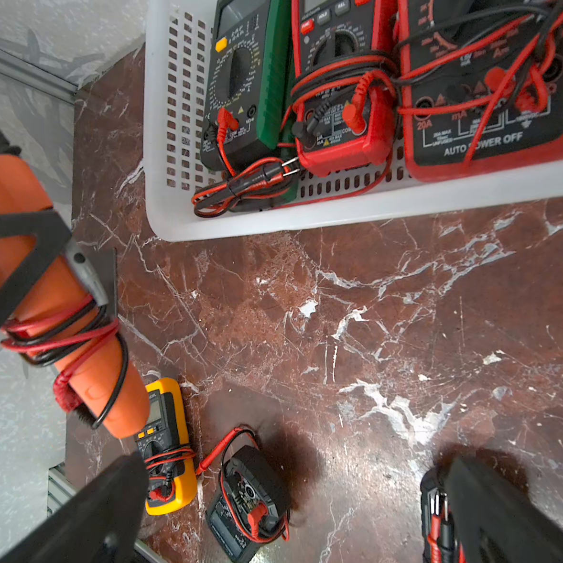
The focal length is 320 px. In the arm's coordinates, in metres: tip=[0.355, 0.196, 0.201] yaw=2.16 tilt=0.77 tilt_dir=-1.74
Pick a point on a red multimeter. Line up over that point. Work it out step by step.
Red multimeter: at (341, 27)
Going straight down, the gripper lands at: (436, 363)
Error right in the picture ≈ -0.051 m
Error up in the picture ≈ 0.235 m
Picture right, in the arm's axes = (cos(yaw), sin(yaw)) = (cos(2.16), sin(2.16)) = (-0.556, 0.831)
Picture up, in the arm's axes = (-sin(yaw), cos(yaw)) = (-0.831, -0.556)
Move = error right × picture right + error up × picture up = -0.051 × (-0.556, 0.831) + 0.235 × (-0.831, -0.556) = (-0.167, -0.173) m
New position = tip + move = (0.355, 0.196) + (-0.167, -0.173) = (0.188, 0.023) m
Distance to move = √((-0.167)² + (-0.173)²) = 0.240 m
Lined up before the move (within 0.02 m)? 0.240 ≥ 0.02, so no
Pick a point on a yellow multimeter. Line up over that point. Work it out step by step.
Yellow multimeter: at (163, 441)
Going straight down, the gripper lands at: (436, 363)
Error right in the picture ≈ -0.301 m
Error up in the picture ≈ -0.117 m
Picture right, in the arm's axes = (cos(yaw), sin(yaw)) = (cos(2.16), sin(2.16)) = (-0.556, 0.831)
Picture up, in the arm's axes = (-sin(yaw), cos(yaw)) = (-0.831, -0.556)
Move = error right × picture right + error up × picture up = -0.301 × (-0.556, 0.831) + (-0.117) × (-0.831, -0.556) = (0.265, -0.185) m
New position = tip + move = (0.355, 0.196) + (0.265, -0.185) = (0.620, 0.011) m
Distance to move = √(0.265² + (-0.185)²) = 0.323 m
Lined up before the move (within 0.02 m)? 0.323 ≥ 0.02, so no
